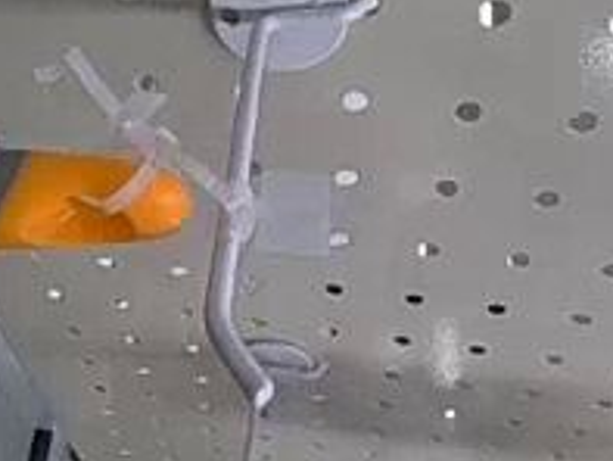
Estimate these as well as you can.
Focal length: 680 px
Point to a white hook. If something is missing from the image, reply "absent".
[275, 1]

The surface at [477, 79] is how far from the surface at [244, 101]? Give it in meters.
0.066 meters.

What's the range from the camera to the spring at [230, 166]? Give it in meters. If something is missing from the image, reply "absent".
absent

